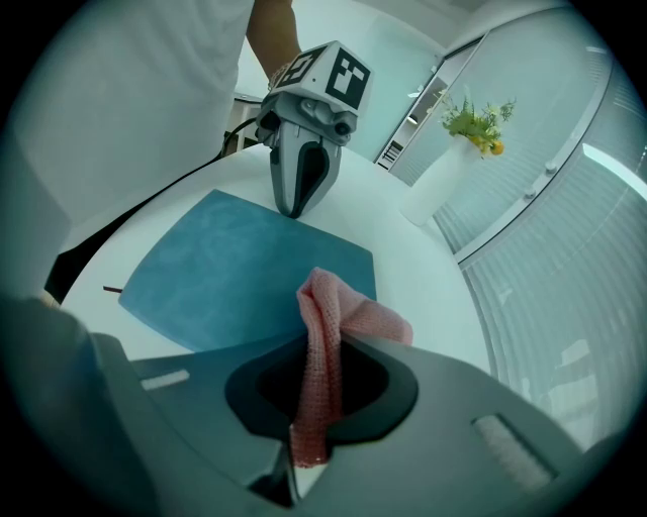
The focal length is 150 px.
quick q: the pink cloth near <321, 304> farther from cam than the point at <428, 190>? No
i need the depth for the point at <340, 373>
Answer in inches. 3.3 inches
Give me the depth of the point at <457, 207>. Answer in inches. 17.3 inches
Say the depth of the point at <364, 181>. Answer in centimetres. 39.9 centimetres
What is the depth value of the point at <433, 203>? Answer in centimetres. 32.1 centimetres
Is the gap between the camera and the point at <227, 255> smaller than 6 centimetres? No
